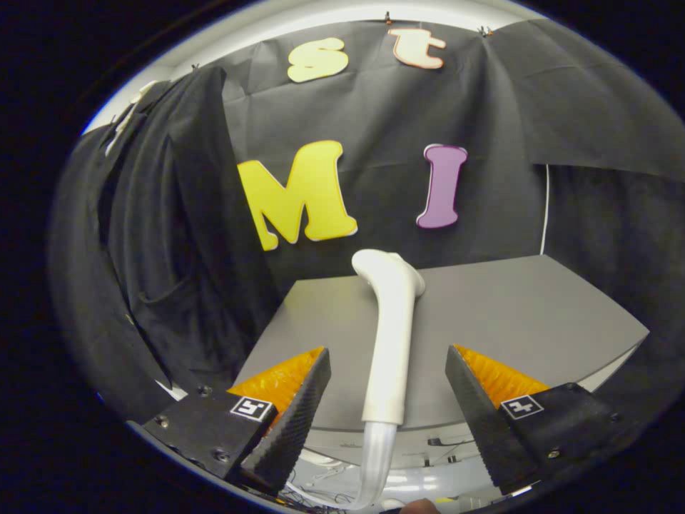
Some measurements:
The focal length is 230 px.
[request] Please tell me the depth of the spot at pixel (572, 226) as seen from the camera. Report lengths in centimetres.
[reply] 45.6
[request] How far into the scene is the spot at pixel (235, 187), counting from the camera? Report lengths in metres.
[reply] 0.266
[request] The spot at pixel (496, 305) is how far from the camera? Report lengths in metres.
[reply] 0.250
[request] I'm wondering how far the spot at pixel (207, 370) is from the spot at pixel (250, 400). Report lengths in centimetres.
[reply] 26.4
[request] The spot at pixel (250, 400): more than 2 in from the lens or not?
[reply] Yes
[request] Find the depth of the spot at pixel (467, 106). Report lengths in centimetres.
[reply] 51.6
